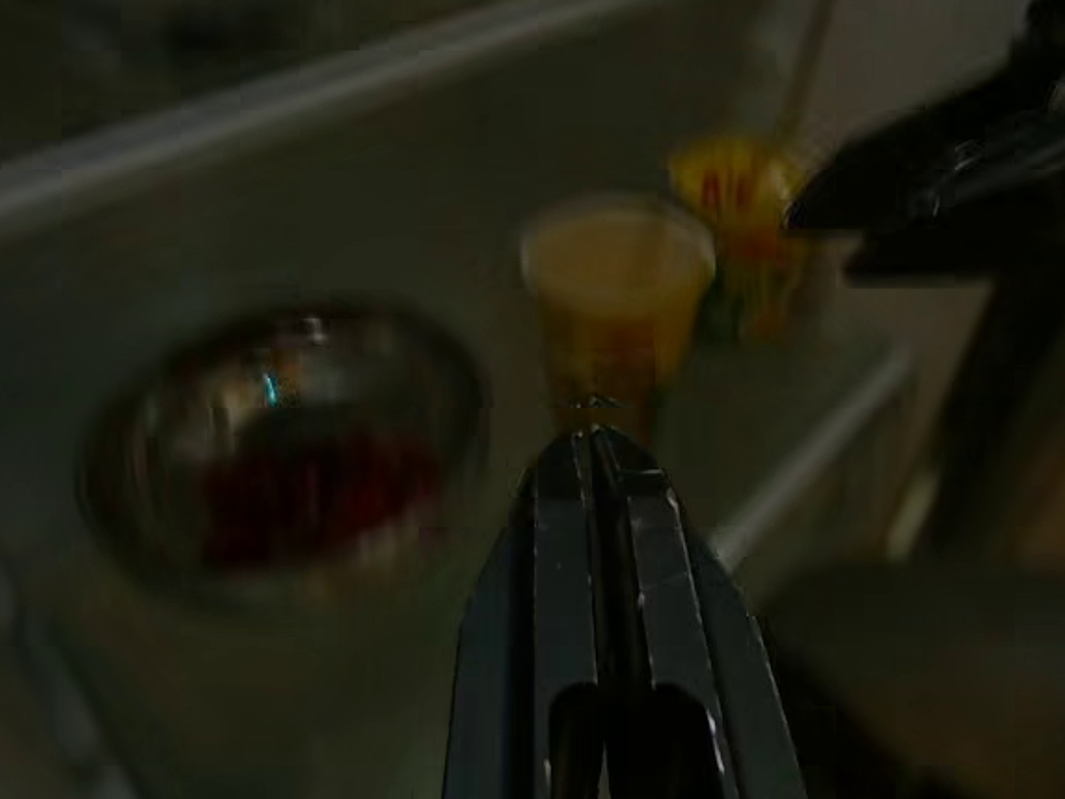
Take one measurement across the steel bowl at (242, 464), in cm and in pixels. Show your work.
Actual span ~ 16.8 cm
Opposite edges: (81, 486), (485, 431)
Span in the image = sqrt((485 - 81)**2 + (486 - 431)**2) = 408 px
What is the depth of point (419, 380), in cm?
37.6
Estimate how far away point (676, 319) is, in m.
0.367
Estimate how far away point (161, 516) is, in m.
0.316
